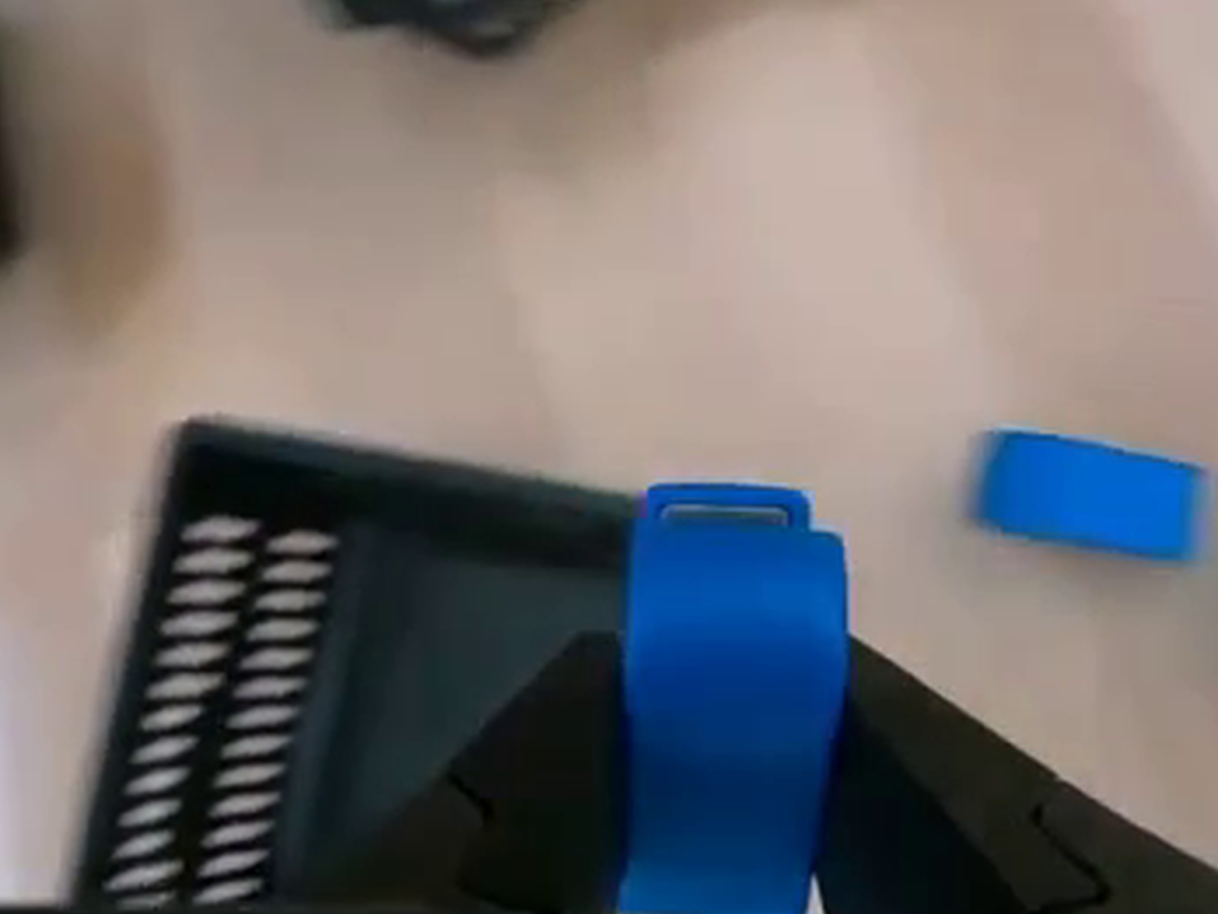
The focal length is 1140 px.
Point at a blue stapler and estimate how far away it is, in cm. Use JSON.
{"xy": [729, 698], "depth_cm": 8.7}
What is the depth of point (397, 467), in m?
0.215
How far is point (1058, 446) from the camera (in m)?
0.204
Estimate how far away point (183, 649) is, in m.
0.242
